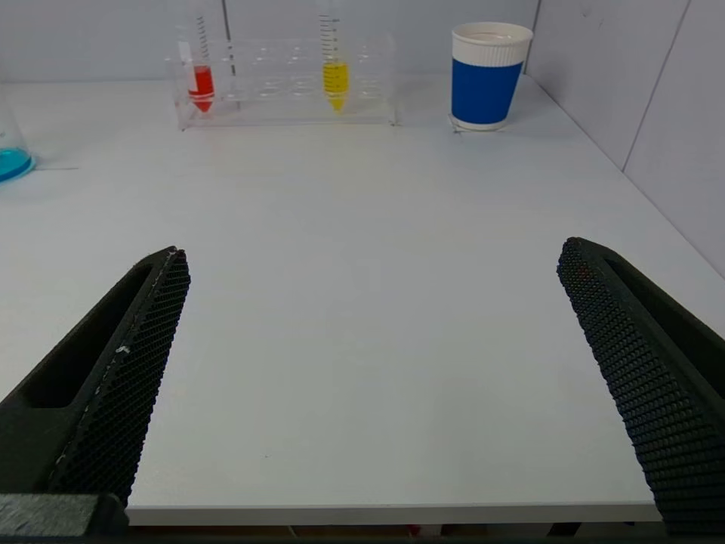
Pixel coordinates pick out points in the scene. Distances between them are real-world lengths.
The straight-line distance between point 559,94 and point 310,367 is 0.479 m.
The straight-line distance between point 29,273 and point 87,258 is 0.039 m.
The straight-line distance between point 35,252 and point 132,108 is 0.292 m.
